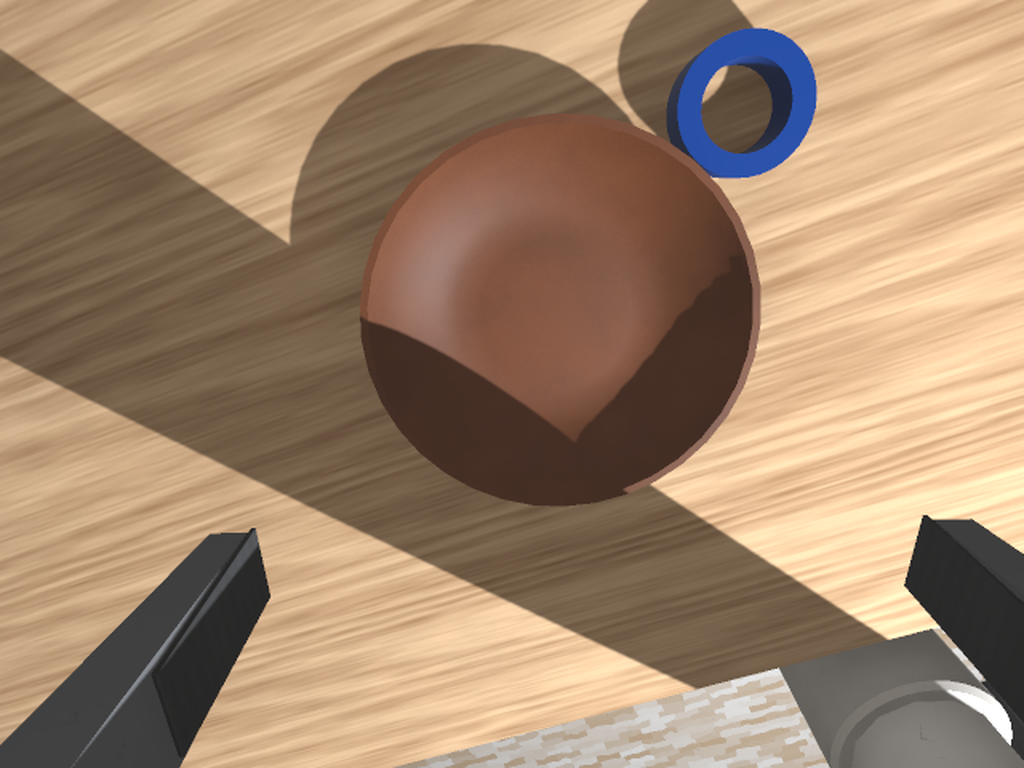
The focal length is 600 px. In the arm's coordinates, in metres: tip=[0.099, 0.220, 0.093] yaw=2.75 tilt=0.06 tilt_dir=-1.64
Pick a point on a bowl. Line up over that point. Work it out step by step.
Bowl: pixel (560, 309)
Going straight down, the gripper lands at: (551, 327)
Offset right in the image: about 0.005 m
Offset up in the image: about 0.007 m
Image right, in the arm's axes = (cos(yaw), sin(yaw)) = (cos(2.75), sin(2.75)) = (-0.924, 0.382)
Image up, in the arm's axes = (-sin(yaw), cos(yaw)) = (-0.382, -0.924)
Move = offset right * image right + offset up * image up = 0.005 * (-0.924, 0.382) + 0.007 * (-0.382, -0.924) = (-0.007, -0.005) m
Goal = tip + move = (0.099, 0.220) + (-0.007, -0.005) = (0.092, 0.215) m
Distance to move = sqrt((-0.007)^2 + (-0.005)^2) = 0.009 m
Lined up already (within 0.02 m)? 0.009 < 0.02, so yes
